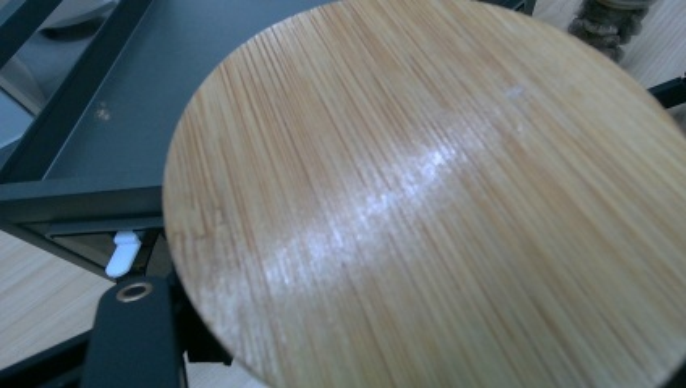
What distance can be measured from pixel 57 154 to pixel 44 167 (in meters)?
0.010

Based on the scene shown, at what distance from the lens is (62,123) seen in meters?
0.191

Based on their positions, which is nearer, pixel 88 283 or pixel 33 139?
pixel 33 139

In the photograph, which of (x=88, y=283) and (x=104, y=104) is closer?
(x=104, y=104)

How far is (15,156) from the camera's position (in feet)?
0.551

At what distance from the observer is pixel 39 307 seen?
0.263 metres

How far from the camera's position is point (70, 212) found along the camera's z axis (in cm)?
15.4

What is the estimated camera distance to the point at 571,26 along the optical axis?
343 mm

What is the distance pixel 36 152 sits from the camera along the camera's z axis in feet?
0.582

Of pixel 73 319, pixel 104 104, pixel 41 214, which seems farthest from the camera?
pixel 73 319

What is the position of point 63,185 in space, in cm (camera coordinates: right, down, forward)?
(-11.6, -0.4, 14.5)

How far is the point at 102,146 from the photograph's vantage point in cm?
19.0

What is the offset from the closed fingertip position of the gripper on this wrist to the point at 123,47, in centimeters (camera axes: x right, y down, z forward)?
(-15.9, -10.7, 12.3)

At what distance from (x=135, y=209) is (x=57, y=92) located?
0.321ft

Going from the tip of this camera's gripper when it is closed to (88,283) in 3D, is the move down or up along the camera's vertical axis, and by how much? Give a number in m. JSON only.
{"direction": "down", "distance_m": 0.061}

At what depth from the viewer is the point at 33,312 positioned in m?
0.262

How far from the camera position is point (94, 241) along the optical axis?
174 millimetres

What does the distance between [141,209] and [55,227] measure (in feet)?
0.154

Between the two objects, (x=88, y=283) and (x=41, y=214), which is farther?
(x=88, y=283)

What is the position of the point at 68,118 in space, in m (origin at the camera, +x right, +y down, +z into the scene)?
(-0.154, -0.043, 0.196)

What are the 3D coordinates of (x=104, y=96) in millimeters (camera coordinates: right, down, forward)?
(-145, -60, 211)

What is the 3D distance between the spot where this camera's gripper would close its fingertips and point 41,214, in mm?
148

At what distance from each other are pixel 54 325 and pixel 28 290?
0.045m

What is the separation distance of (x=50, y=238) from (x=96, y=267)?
0.125 feet

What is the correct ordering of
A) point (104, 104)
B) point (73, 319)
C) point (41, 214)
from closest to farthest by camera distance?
point (41, 214) < point (104, 104) < point (73, 319)

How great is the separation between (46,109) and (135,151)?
0.051 meters
